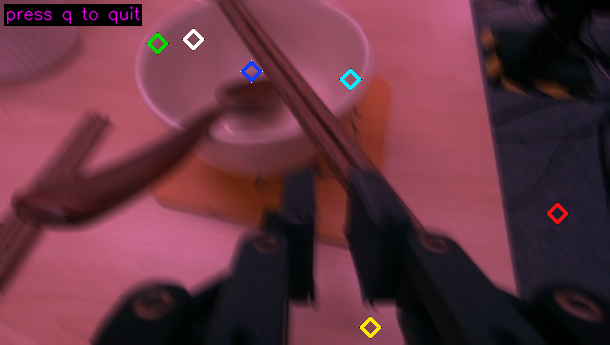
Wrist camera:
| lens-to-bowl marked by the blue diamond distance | 9in |
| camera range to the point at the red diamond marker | 33in |
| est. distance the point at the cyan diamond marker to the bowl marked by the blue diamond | 3in |
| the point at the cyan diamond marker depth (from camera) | 7in |
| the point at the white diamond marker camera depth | 8in |
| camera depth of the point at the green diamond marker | 7in |
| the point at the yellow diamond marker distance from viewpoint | 6in |
